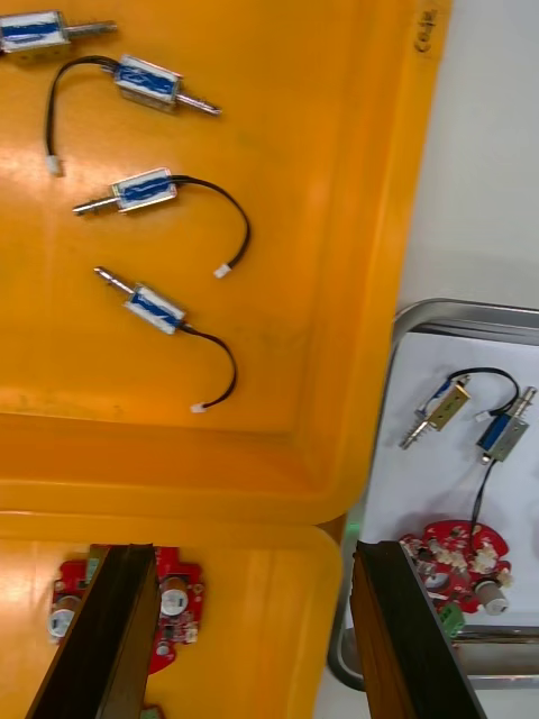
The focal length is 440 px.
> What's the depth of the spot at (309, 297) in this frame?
I'd say 0.260 metres.
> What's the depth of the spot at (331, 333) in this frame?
I'd say 0.234 metres.
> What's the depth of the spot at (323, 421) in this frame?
I'd say 0.231 metres.
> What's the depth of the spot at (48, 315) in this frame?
I'd say 0.244 metres.
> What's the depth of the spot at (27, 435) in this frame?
I'd say 0.237 metres.
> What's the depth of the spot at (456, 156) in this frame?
I'd say 0.259 metres.
